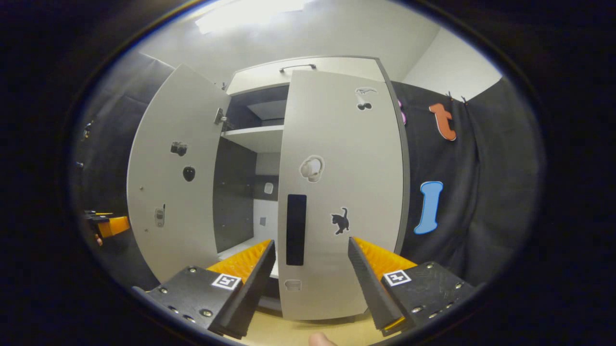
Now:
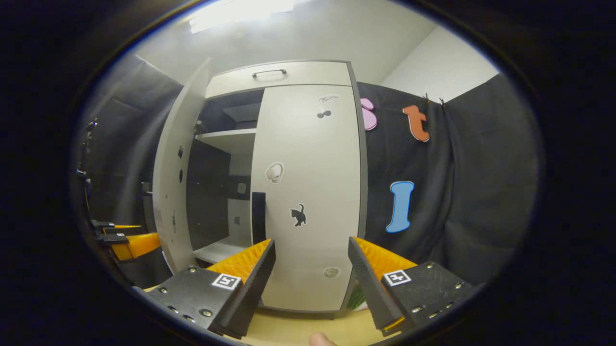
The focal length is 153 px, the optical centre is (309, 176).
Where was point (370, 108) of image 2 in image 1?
[399, 106]
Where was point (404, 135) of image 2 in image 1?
[432, 134]
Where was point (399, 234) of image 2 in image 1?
[426, 235]
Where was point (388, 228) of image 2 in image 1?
[416, 230]
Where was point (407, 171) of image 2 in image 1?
[436, 171]
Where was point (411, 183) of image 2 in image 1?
[440, 184]
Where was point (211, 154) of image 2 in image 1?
[237, 153]
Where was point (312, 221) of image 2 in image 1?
[352, 223]
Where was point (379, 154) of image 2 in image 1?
[409, 153]
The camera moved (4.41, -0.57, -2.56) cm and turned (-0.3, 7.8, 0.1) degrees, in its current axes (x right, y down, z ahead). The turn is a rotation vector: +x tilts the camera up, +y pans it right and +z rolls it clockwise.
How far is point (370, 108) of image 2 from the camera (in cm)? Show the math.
Match in image 1: (399, 106)
Lens distortion: too large to triangulate
Depth by eye ≈ 74.5 cm
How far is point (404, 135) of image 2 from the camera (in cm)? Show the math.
Match in image 1: (432, 134)
Lens distortion: too large to triangulate
Depth by eye ≈ 71.5 cm
